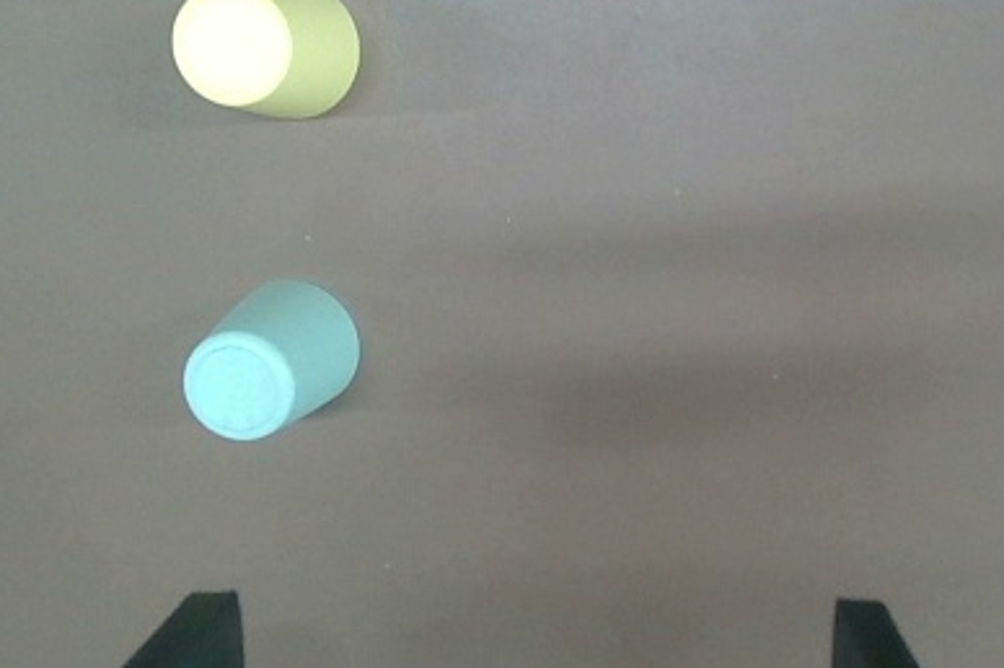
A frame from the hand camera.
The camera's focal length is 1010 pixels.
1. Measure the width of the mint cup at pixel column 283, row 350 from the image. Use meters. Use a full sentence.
A gripper closing on the mint cup at pixel column 283, row 350 needs an opening of about 0.064 m.
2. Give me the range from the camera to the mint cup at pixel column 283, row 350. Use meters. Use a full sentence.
In camera coordinates, the mint cup at pixel column 283, row 350 has a depth of 0.493 m.
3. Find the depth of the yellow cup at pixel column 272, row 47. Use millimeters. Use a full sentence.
From where the picture was taken, the yellow cup at pixel column 272, row 47 is about 464 mm away.
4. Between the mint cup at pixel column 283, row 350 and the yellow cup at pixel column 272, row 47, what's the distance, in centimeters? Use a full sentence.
The 3D distance between the mint cup at pixel column 283, row 350 and the yellow cup at pixel column 272, row 47 comes to 14.6 cm.
